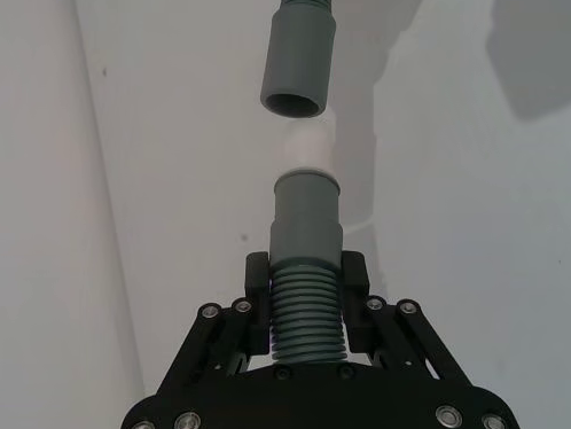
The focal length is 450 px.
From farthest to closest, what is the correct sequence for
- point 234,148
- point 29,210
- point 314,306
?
point 29,210 > point 234,148 > point 314,306

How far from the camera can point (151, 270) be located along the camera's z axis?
339mm

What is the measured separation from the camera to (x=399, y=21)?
255 mm

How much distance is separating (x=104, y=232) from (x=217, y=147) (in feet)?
0.46

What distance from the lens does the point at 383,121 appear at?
0.811ft

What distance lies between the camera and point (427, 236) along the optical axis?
0.22 m

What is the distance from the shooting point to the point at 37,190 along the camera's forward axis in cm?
43.1

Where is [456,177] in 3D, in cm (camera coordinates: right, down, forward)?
(8.2, -1.8, 21.6)

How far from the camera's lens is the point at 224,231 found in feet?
0.99

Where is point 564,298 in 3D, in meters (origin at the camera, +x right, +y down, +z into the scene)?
(0.113, 0.034, 0.179)

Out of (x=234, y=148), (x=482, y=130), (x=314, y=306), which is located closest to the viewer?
(x=314, y=306)

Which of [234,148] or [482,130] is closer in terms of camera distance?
[482,130]

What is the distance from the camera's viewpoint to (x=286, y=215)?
0.17 meters

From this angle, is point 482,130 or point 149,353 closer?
point 482,130

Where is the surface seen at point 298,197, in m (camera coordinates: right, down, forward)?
(0.005, -0.006, 0.166)

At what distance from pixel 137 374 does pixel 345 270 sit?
232 millimetres

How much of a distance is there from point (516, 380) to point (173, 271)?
0.741 feet

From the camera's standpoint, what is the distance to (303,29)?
6.82 inches

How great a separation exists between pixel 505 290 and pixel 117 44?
41.3cm

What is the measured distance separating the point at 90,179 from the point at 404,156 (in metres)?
0.31

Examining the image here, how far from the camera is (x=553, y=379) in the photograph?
175 mm

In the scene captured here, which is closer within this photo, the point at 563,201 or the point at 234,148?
the point at 563,201

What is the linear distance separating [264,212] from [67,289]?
0.22 m
